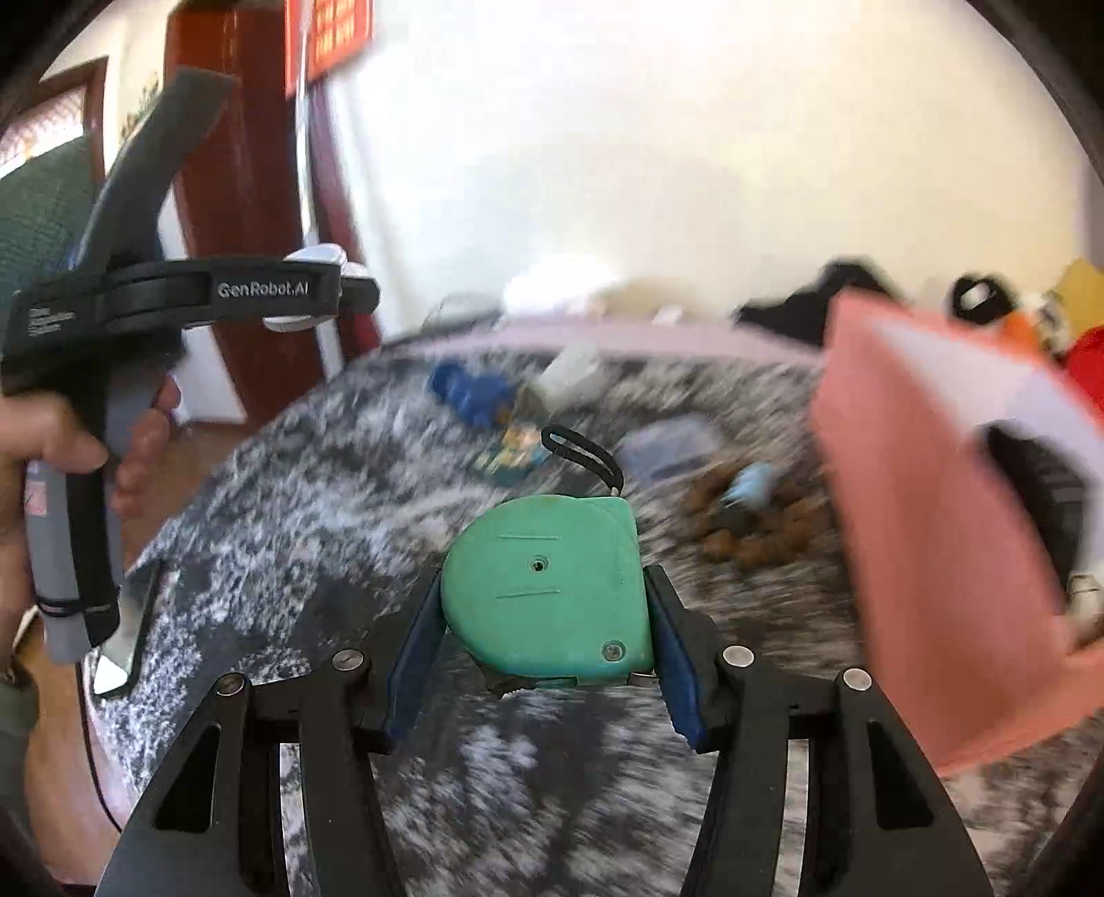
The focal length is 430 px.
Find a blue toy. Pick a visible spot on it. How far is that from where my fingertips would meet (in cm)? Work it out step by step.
Where the fingertips would meet: pixel (545, 585), depth ≈ 12.9 cm
Blue toy: pixel (481, 400), depth ≈ 39.6 cm
Ahead = object depth - fingertip depth = 39.6 - 12.9 = 26.7 cm
Right of the fingertips ≈ -5.8 cm
Down from the fingertips ≈ -10.1 cm
Total distance = sqrt(ahead^2 + right^2 + down^2) = sqrt(26.7^2 + (-5.8)^2 + (-10.1)^2) = 29.1 cm
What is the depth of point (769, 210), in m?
0.506
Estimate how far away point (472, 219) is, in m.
0.695
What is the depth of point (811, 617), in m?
0.192
